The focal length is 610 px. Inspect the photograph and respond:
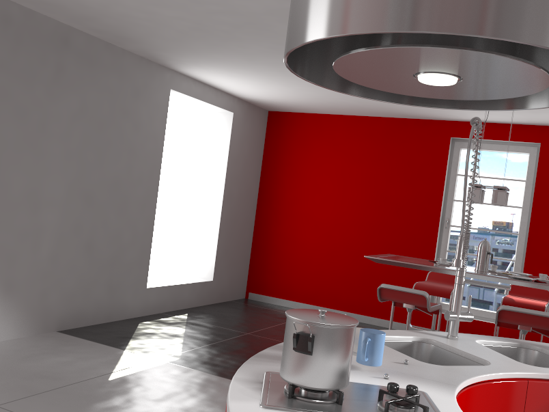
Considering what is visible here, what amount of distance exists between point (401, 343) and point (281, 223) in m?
5.73

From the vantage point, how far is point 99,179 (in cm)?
559

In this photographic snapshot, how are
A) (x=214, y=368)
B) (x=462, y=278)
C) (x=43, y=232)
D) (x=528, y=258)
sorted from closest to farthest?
(x=462, y=278) → (x=214, y=368) → (x=43, y=232) → (x=528, y=258)

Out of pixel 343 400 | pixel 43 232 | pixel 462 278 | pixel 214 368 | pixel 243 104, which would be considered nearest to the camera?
pixel 343 400

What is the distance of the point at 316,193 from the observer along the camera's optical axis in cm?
796

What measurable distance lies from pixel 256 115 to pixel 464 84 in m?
6.87

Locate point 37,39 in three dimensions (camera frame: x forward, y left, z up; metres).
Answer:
(4.81, 1.86, 1.30)

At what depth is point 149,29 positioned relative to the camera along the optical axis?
4.86m

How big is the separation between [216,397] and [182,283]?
3009 mm

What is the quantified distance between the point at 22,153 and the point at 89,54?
43.5 inches

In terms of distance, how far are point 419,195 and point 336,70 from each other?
6268mm

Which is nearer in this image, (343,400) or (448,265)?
(343,400)

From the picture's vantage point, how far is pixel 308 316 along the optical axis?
151 cm

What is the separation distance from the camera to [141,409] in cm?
369

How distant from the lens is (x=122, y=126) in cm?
579

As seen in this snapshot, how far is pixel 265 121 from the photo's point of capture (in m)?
8.29

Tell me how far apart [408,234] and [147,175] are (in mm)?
3234

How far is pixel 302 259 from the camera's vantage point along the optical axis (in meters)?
8.00

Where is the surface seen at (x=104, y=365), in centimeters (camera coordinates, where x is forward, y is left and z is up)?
(451, 127, -119)

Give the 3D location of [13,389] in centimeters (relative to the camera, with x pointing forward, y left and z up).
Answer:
(379, 163, -114)

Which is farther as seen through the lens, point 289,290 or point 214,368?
point 289,290

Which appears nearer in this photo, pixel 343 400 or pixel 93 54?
pixel 343 400

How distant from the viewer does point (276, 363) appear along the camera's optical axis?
180cm
